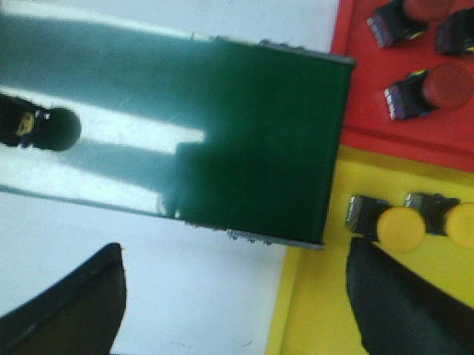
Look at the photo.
Which is closer to where the photo was taken from, the yellow button near (401,225) or the red tray near (438,138)? Use a full sentence.

Of the two, the yellow button near (401,225) and the red tray near (438,138), the one nearest the camera is the yellow button.

Which is closer to where the photo was taken from, the red button near (448,84) or the yellow tray near (313,322)? Use a full sentence.

Of the two, the red button near (448,84) and the yellow tray near (313,322), the one nearest the camera is the red button.

To pick up the yellow button near (401,225), how wide is it across in centimetres? Use a full sentence.

The real-world width of the yellow button near (401,225) is close to 3.7 cm.

